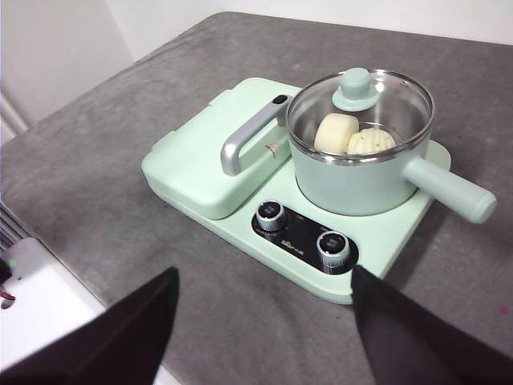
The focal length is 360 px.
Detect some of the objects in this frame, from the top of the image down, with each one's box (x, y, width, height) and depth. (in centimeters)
mint green saucepan: [287, 68, 210, 155]; 37.2 cm
glass pot lid: [287, 69, 147, 96]; 40.5 cm
mint green electric cooker: [142, 71, 353, 233]; 45.5 cm

